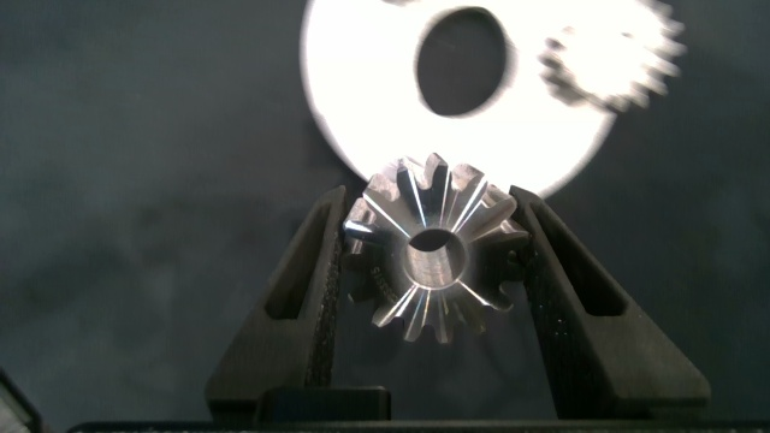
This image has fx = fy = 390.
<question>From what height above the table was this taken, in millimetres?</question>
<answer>It's 190 millimeters up.</answer>
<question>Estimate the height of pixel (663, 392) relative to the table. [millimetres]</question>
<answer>Its height is 134 millimeters.</answer>
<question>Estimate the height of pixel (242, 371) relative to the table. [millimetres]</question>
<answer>Its height is 130 millimeters.</answer>
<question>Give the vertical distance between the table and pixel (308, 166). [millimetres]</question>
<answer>Its height is 0 millimeters.</answer>
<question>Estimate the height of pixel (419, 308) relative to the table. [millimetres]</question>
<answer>Its height is 93 millimeters.</answer>
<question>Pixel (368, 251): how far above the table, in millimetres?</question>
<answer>Its height is 90 millimeters.</answer>
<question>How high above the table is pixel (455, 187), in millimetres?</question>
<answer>Its height is 89 millimeters.</answer>
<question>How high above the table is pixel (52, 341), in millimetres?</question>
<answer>Its height is 0 millimeters.</answer>
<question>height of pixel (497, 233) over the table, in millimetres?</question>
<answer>It's 91 millimeters up.</answer>
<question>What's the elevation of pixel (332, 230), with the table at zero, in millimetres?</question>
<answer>It's 94 millimeters up.</answer>
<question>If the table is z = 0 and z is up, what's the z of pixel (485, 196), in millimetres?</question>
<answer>Its height is 87 millimeters.</answer>
